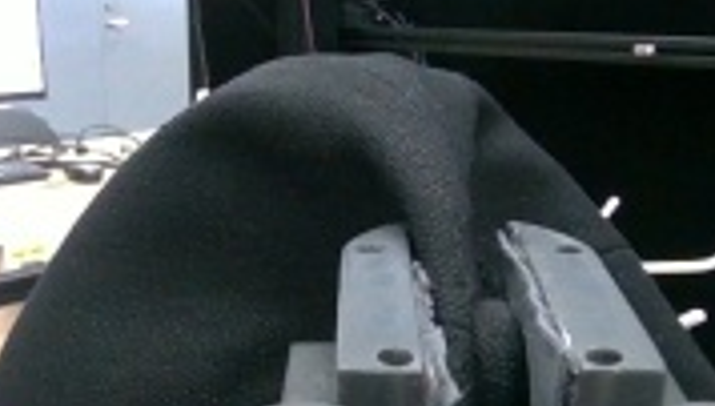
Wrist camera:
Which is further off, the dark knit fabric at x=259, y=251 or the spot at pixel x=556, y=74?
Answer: The spot at pixel x=556, y=74 is further away.
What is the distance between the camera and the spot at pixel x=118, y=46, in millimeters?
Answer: Maybe 4744 millimeters.
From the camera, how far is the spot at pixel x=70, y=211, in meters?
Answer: 1.53 meters or so.
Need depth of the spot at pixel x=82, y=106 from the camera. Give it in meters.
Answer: Looks like 4.67 meters.
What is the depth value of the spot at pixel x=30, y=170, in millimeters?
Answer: About 1709 millimeters from the camera.
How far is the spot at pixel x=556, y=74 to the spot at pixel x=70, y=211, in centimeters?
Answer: Roughly 85 centimeters in a straight line.
